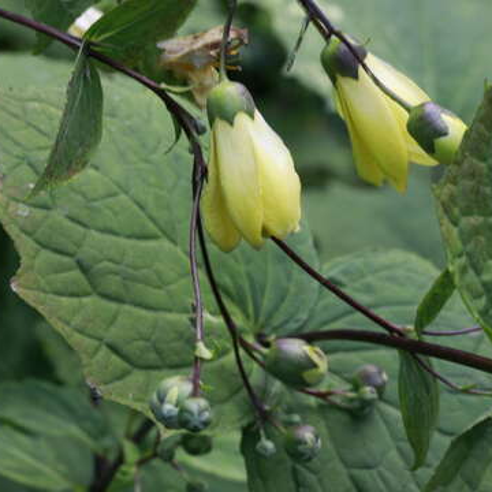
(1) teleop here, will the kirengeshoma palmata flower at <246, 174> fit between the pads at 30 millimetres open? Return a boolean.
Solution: true
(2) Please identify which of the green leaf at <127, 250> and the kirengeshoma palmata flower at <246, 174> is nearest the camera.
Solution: the kirengeshoma palmata flower
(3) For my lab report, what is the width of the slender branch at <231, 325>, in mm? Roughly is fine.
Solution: about 2 millimetres
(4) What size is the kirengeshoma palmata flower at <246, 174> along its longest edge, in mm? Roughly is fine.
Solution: about 38 millimetres
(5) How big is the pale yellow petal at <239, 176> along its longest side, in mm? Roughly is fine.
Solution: about 30 millimetres
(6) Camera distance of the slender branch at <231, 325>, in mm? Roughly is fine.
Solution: about 361 millimetres
